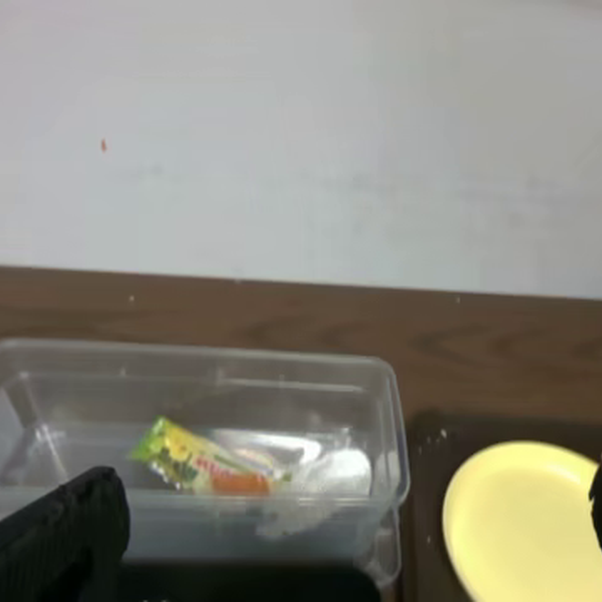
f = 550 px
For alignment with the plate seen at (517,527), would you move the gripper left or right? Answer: Right
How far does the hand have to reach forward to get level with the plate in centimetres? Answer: About 25.3 centimetres
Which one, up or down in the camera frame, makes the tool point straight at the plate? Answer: Down
